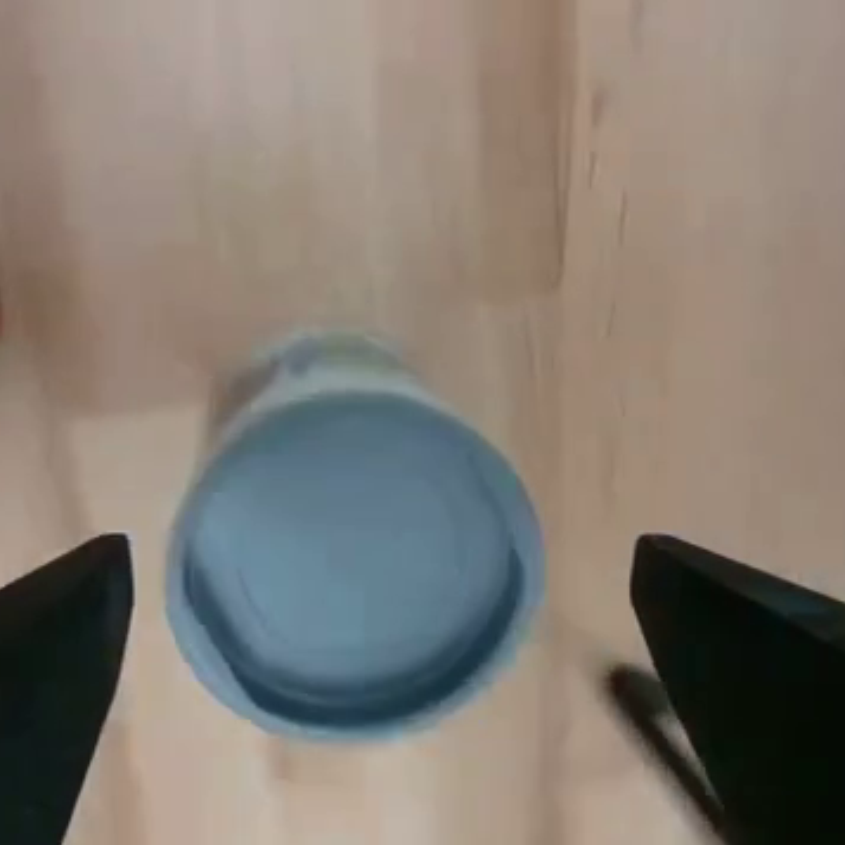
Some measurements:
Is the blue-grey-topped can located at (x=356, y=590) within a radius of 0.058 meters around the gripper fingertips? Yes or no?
yes
